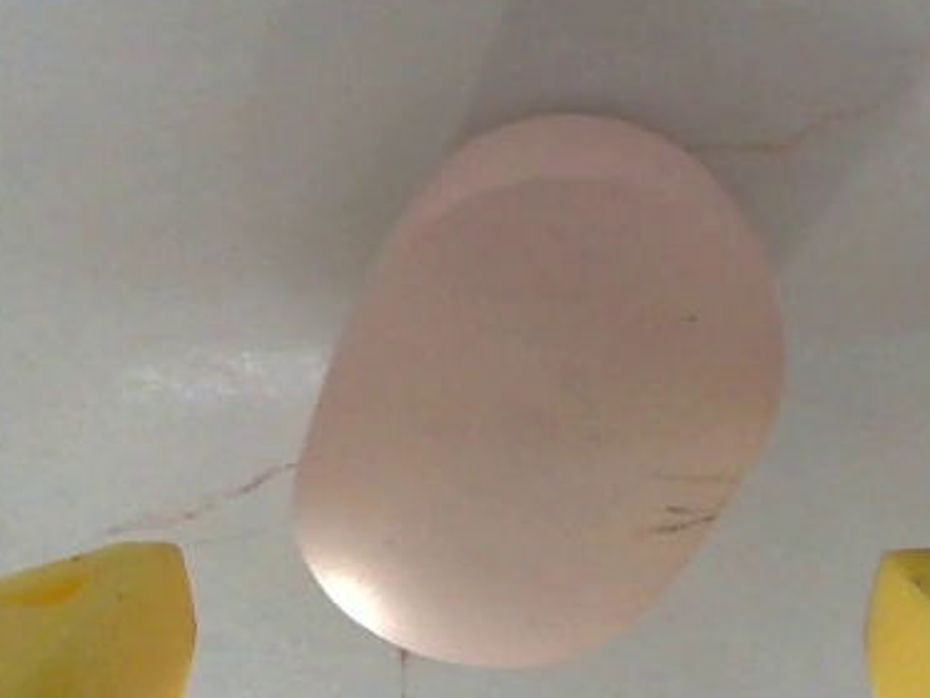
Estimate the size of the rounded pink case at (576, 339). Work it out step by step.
Physical size ≈ 6.0 cm
Edges: (420, 654), (674, 145)
Size in the image = sqrt((674 - 420)^2 + (654 - 145)^2) = 569 px
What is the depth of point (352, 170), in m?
0.11
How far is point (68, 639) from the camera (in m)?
0.07
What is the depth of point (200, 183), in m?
0.11
